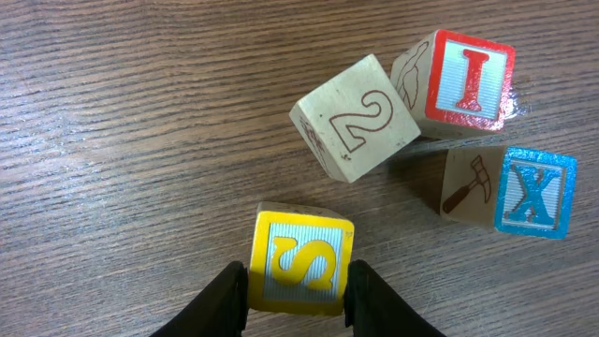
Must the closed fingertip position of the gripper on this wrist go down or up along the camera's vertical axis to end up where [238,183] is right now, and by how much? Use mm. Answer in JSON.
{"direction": "up", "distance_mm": 28}

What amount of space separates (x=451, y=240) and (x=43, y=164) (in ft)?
0.538

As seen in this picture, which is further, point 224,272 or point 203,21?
point 203,21

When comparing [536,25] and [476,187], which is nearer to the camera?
[476,187]

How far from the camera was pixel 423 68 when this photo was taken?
0.100 meters

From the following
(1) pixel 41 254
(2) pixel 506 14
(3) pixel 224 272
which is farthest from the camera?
(2) pixel 506 14

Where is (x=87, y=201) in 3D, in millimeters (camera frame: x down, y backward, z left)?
(12, -111, 79)

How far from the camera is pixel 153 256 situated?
0.114 metres

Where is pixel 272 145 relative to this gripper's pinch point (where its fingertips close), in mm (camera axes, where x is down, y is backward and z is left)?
(-43, -25, 10)

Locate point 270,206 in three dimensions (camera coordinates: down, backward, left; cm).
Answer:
(1.3, -10.6, 1.1)

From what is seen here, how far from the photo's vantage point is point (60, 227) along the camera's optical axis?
0.109 m

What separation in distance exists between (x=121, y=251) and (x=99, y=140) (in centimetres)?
4.2

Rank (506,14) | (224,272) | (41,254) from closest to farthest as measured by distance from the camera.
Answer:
(224,272), (41,254), (506,14)

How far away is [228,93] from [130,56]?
0.038 m

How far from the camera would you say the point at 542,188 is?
0.338 feet

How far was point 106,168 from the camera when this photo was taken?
0.111 meters

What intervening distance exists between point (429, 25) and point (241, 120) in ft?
0.293

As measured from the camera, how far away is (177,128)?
0.377 ft

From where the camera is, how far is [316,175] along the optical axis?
0.404 ft

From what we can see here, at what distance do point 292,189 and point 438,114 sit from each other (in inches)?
2.33

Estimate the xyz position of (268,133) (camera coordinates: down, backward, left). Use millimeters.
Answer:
(-14, -120, 13)

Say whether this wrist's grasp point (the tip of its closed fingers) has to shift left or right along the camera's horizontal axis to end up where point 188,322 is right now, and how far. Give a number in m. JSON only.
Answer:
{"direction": "left", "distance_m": 0.021}

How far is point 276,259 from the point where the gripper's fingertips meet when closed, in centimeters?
1.1

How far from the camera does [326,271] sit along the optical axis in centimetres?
9.0

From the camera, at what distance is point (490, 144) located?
0.134 metres

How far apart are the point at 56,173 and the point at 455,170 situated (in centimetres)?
15.2

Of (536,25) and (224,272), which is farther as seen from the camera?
(536,25)
